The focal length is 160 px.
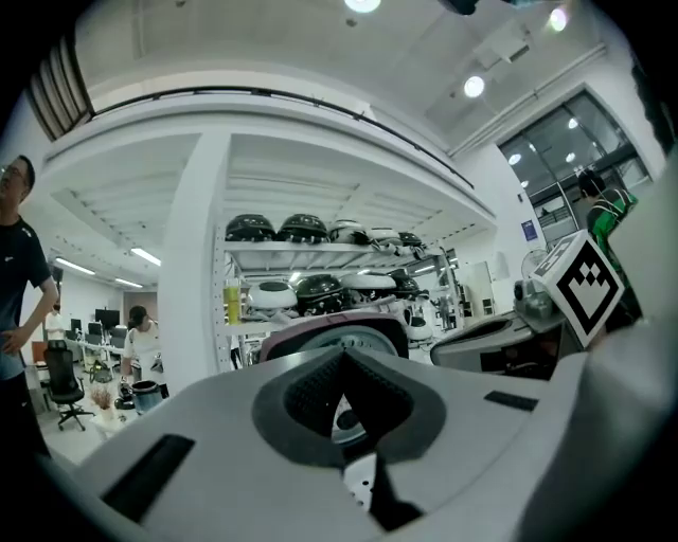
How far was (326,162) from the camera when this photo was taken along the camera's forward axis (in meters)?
1.20

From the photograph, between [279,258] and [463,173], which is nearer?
[279,258]

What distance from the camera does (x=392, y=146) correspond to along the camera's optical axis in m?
1.35

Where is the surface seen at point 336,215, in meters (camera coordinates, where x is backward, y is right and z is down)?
(-2.511, -0.073, -0.872)

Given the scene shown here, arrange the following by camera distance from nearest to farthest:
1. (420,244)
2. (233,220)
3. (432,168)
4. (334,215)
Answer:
1. (233,220)
2. (420,244)
3. (432,168)
4. (334,215)

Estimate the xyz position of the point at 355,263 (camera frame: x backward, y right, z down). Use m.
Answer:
(-1.531, 0.140, -0.059)

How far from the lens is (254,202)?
1.87 m

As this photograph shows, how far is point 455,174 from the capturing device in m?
2.94

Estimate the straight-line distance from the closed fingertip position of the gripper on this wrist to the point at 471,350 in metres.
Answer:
0.11

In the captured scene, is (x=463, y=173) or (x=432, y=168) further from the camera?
(x=463, y=173)

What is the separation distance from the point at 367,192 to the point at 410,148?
2.384 feet

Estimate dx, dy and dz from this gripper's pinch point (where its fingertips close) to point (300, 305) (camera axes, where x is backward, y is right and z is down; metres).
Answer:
(-0.826, -0.253, 0.166)

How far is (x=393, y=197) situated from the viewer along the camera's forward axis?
7.173 feet

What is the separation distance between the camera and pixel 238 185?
59.69 inches

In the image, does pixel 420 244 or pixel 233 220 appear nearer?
pixel 233 220

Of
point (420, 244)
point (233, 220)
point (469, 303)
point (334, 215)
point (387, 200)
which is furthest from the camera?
point (469, 303)

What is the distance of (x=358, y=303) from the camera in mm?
1040

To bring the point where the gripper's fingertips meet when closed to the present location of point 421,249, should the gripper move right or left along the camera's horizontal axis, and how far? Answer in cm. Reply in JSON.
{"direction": "right", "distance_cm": 68.3}

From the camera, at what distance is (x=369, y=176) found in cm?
142.7

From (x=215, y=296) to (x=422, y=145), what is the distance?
4.33 meters

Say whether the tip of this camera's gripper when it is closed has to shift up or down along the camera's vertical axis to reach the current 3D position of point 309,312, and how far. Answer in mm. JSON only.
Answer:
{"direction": "down", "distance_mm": 192}

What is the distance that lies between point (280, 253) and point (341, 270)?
770mm

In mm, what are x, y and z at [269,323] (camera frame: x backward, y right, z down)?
(-717, -346, 264)

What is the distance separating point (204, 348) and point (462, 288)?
487.8 cm

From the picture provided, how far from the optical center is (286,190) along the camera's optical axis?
1.78 meters

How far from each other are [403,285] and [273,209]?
6.467ft

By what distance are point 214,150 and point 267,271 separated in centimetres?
96.5
